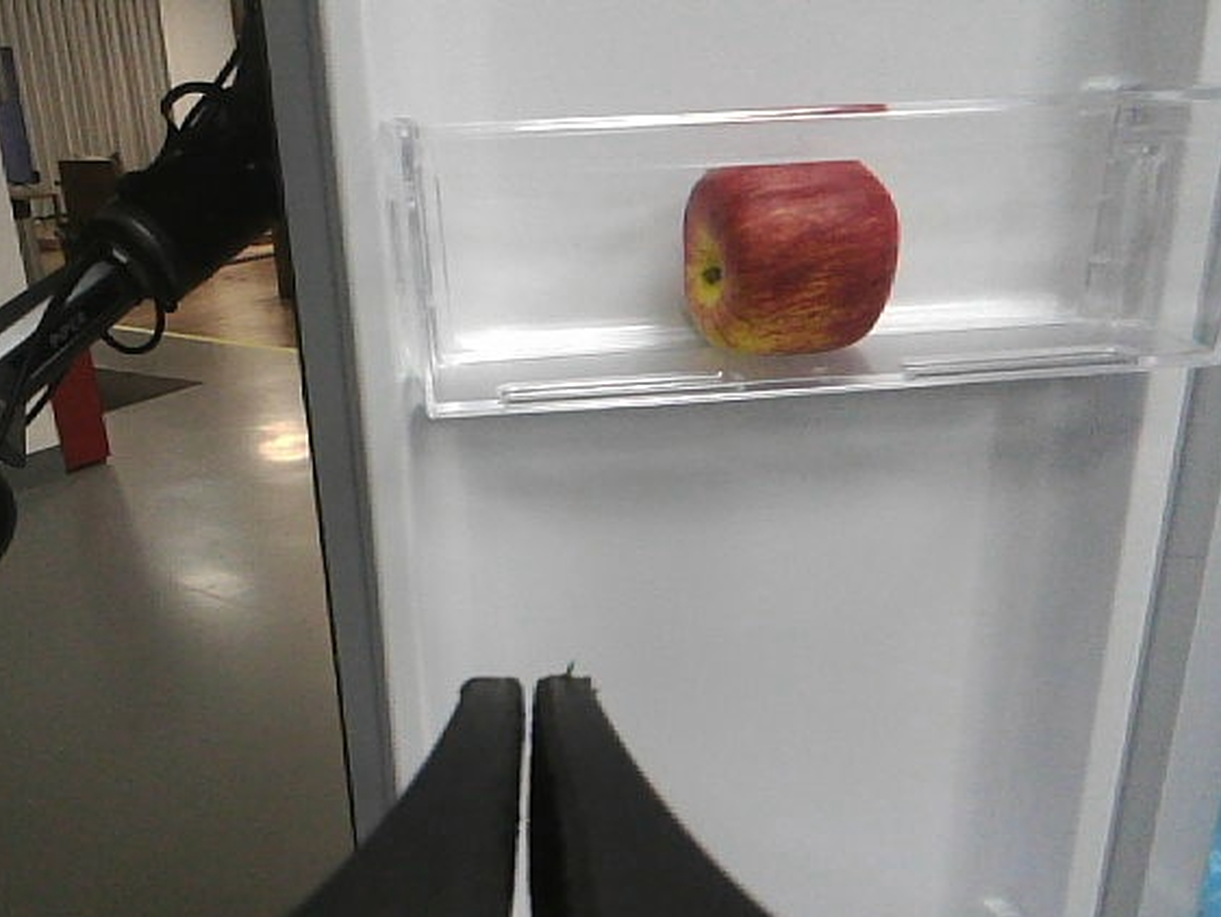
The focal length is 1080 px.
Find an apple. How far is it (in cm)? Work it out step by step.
Pixel: (789, 244)
Edge pixels: (685, 257), (896, 257)
Size in the image = 896 - 685 = 211 px
Actual size ≈ 7.3 cm
Depth = focal length * actual size / size in the image = 1080 * 7.3 / 211 = 37.4 cm
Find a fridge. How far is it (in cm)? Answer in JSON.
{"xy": [887, 592], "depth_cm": 49.4}
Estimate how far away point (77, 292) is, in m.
0.506
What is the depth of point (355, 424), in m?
0.417
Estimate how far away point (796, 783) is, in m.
0.526
